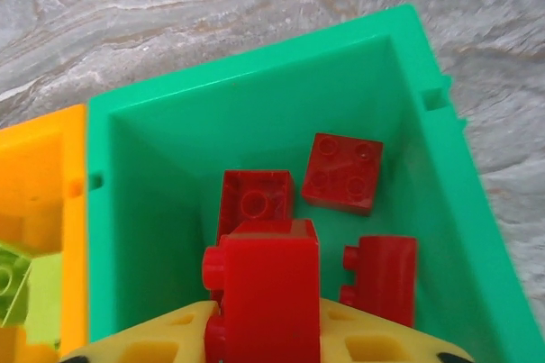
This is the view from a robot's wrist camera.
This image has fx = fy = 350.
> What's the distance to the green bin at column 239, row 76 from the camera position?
11.9 centimeters
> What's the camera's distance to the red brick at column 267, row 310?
6.7 centimeters
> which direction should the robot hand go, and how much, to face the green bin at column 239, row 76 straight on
0.7 centimeters to the left and 5.4 centimeters up
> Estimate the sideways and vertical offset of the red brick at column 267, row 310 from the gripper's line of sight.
0.1 centimeters to the right and 2.1 centimeters up
